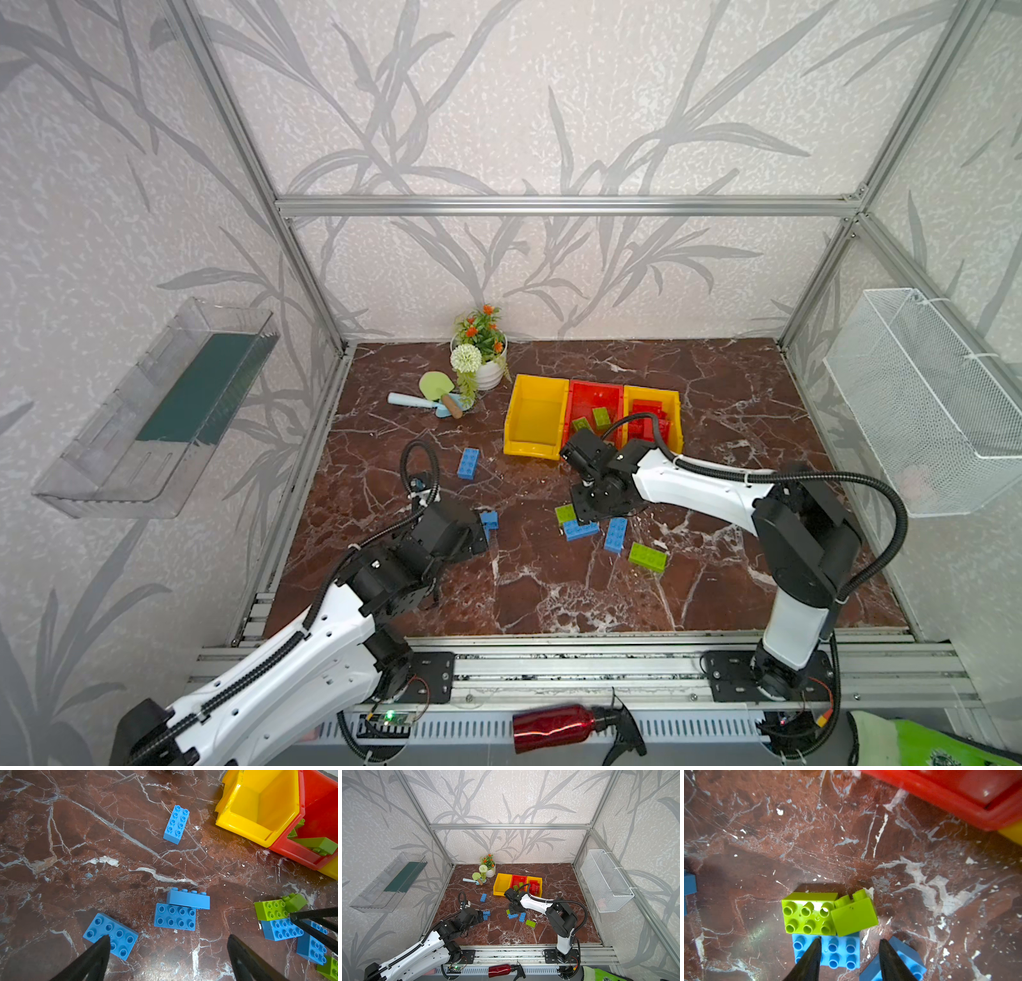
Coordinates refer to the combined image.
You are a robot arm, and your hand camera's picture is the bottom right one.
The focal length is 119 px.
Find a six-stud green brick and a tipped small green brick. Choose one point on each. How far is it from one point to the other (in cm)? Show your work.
Six-stud green brick: at (810, 914), depth ≈ 10.2 cm
Tipped small green brick: at (854, 914), depth ≈ 9.5 cm
Gap across the image ≈ 3.7 cm
Depth gap = 10.2 − 9.5 = 0.7 cm
Total distance = √(gap across the image² + depth gap²) = √(3.7² + 0.7²) = 3.8 cm
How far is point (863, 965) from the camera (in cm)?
13.5
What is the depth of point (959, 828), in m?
0.097
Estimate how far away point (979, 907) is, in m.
0.109
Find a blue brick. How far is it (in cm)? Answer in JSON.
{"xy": [830, 950], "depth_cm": 10.7}
